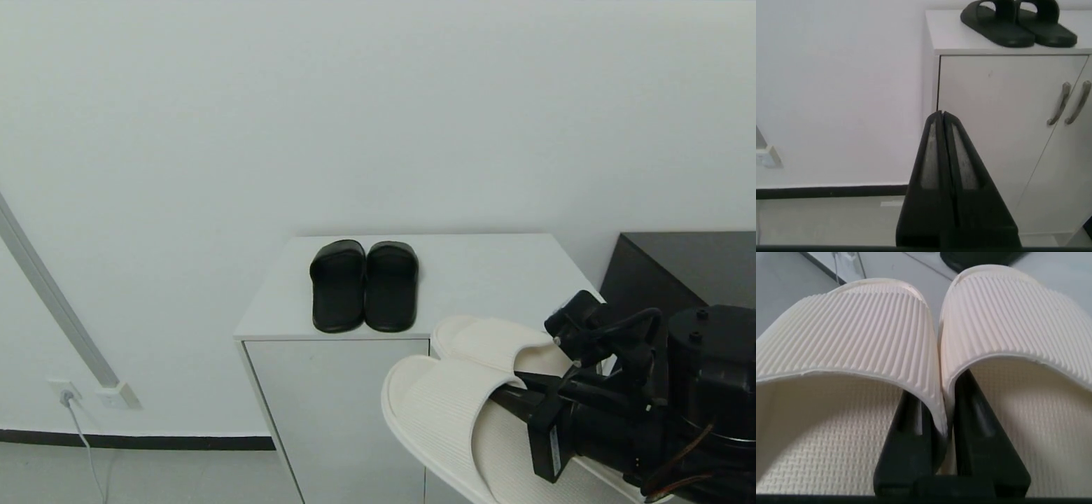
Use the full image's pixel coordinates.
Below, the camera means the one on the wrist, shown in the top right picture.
Question: Quick one: depth of the cabinet doors near (1008, 120), in cm? Digits only.
Answer: 44.1

Question: Which of the two, pixel (944, 94) or pixel (1043, 124), is further from the camera?
Answer: pixel (1043, 124)

Question: Given pixel (910, 151) and pixel (1036, 84), return the one closer to the camera.
Answer: pixel (1036, 84)

Question: From the camera, how far is pixel (1057, 170), in cm? Digits only.
Answer: 56.0

Question: For the log: distance between pixel (778, 179) and the cabinet doors near (1008, 120), in cm? Digits only.
Answer: 88.3

Question: What distance separates pixel (778, 179) from the camera, in cm? Digits only.
Answer: 87.7

Question: If you stretched a string from pixel (1043, 124) straight to pixel (975, 131), how long would it be, in cm? Digits only.
Answer: 14.1

Question: Next, the distance between pixel (910, 151) and pixel (1057, 170). [cm] Digits only.
Answer: 48.0

